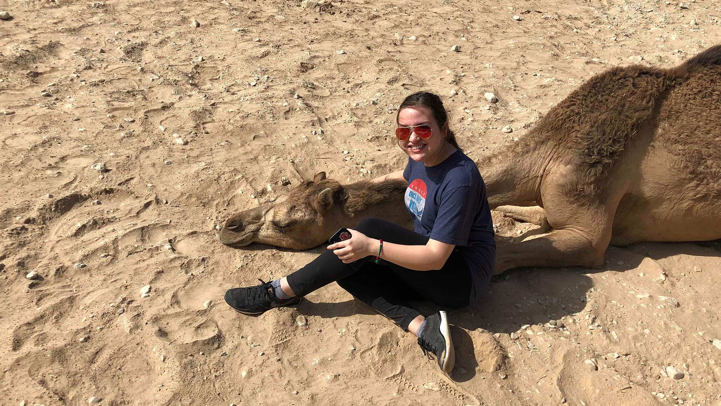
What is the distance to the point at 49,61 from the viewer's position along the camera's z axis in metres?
6.33

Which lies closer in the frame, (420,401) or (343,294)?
(420,401)

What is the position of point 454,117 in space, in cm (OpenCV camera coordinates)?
(112, -101, 604)

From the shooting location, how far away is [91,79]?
241 inches

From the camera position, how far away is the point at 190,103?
5863mm

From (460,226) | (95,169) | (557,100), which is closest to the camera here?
(460,226)

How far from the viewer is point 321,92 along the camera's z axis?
634 cm

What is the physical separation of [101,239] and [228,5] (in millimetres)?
5370

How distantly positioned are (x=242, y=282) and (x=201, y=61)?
3973mm

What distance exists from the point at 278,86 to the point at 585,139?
3.81 m

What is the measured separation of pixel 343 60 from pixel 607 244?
4.28 metres

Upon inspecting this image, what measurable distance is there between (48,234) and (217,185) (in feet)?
4.67

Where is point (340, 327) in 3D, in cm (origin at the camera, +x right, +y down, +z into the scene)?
(-14, 84, 341)

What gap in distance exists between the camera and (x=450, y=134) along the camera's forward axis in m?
3.10

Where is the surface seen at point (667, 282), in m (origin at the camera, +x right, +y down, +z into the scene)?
(2.35, 0.61, 3.89)

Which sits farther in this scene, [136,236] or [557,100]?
[557,100]

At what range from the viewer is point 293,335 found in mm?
3326

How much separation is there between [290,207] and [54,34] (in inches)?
196

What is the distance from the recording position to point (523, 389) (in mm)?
3018

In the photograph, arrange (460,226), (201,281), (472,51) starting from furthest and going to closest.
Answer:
(472,51)
(201,281)
(460,226)

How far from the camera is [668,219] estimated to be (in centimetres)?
411

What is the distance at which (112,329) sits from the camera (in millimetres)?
3221

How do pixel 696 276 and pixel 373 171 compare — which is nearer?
pixel 696 276
